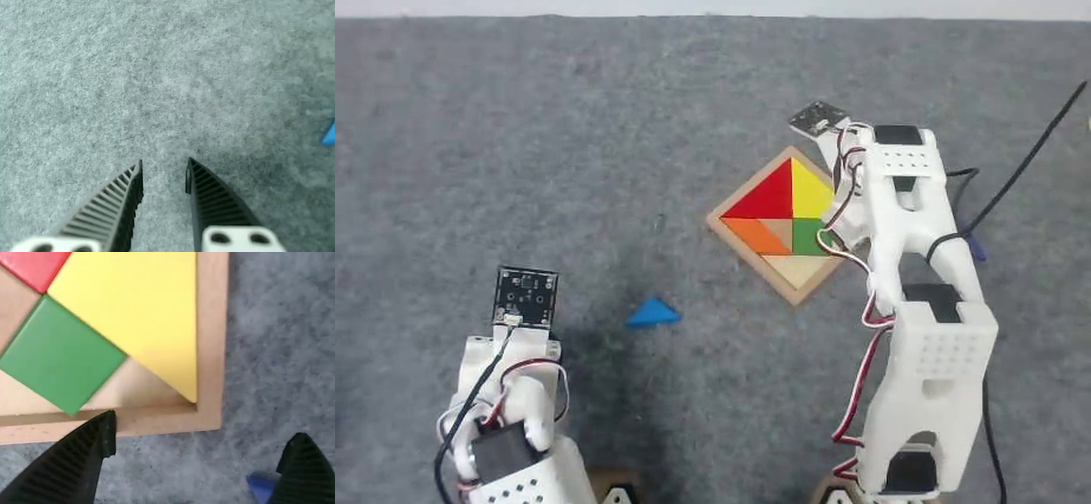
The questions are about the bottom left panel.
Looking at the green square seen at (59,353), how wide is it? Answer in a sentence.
It's about 3.7 cm across.
